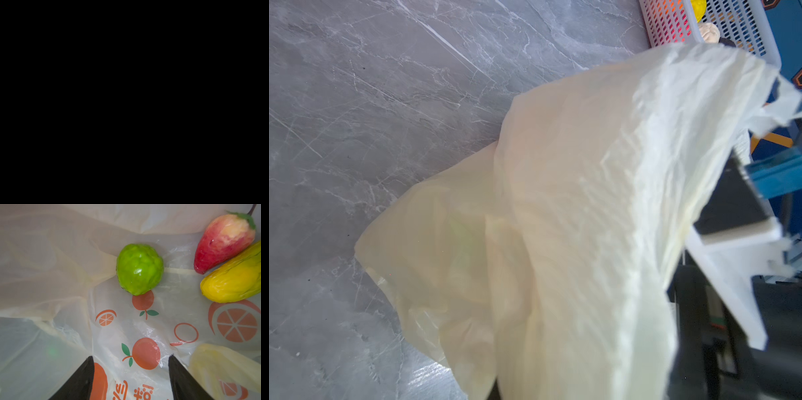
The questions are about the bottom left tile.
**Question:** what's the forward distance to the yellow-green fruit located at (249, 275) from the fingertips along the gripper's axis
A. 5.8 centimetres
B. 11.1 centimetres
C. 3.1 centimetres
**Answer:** A. 5.8 centimetres

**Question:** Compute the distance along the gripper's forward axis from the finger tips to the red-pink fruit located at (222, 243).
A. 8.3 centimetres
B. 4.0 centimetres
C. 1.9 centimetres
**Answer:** A. 8.3 centimetres

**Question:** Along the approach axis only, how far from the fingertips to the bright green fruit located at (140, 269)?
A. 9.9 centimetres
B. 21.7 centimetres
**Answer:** A. 9.9 centimetres

